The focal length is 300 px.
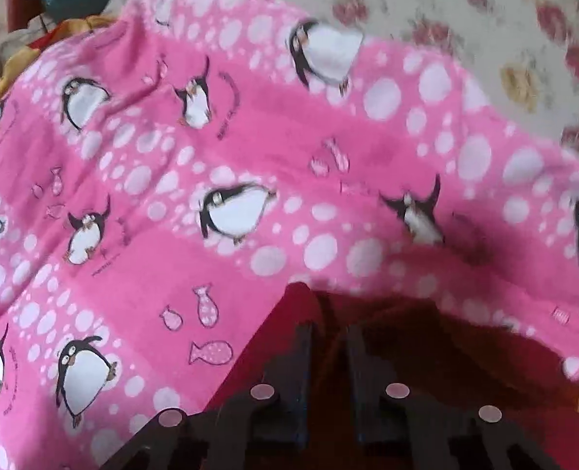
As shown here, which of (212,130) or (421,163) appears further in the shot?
(212,130)

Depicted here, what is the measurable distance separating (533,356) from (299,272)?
14.2cm

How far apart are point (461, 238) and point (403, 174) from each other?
0.050 meters

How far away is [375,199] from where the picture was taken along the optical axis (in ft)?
0.582

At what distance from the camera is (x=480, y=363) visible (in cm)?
11.1

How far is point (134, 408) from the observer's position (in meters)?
0.114

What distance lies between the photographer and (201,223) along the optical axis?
19.1cm

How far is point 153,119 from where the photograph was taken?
0.717ft

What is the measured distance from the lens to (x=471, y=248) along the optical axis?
148 mm

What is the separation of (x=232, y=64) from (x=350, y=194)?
129 mm

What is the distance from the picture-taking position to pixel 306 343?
0.096 m

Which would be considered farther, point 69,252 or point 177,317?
point 69,252

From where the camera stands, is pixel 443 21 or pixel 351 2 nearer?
pixel 443 21

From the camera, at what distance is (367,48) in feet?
0.436

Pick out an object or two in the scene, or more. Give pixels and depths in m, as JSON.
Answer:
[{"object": "pink blanket", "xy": [173, 204], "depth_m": 0.202}, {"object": "floral bedspread", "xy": [514, 34], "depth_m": 0.107}, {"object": "red garment", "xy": [290, 311], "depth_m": 0.135}]

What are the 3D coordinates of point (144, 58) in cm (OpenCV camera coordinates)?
(-14.3, -17.0, 22.6)

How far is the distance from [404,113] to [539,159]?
73mm

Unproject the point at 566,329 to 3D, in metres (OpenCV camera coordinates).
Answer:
(0.167, 0.055, 0.117)
